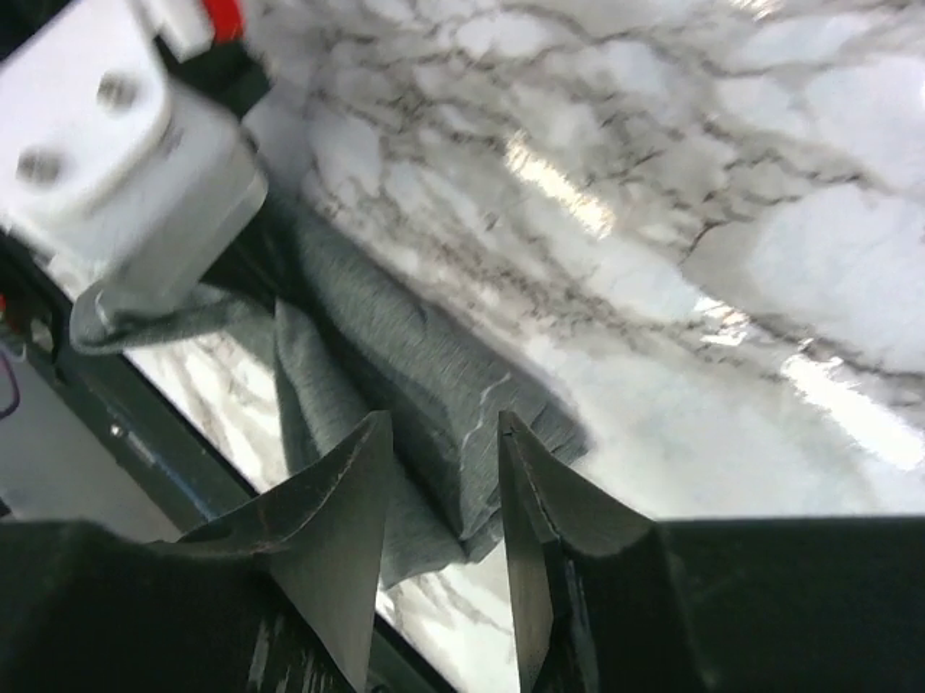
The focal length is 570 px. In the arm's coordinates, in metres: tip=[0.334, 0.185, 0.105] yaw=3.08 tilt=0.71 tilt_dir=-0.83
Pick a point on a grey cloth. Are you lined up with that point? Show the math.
Grey cloth: pixel (357, 347)
Where the gripper would land if lowered vertically: (570, 322)
Offset right in the image ~ -0.098 m
Offset up in the image ~ -0.025 m
Image right, in the arm's axes = (cos(yaw), sin(yaw)) = (cos(3.08), sin(3.08)) = (-0.998, 0.062)
Image up, in the arm's axes = (-sin(yaw), cos(yaw)) = (-0.062, -0.998)
Move = offset right * image right + offset up * image up = -0.098 * (-0.998, 0.062) + (-0.025) * (-0.062, -0.998) = (0.099, 0.019) m
New position = tip + move = (0.334, 0.185) + (0.099, 0.019) = (0.433, 0.204) m
Length of the move = sqrt(0.099**2 + 0.019**2) = 0.101 m
Lined up (within 0.02 m)? 0.101 >= 0.02, so no
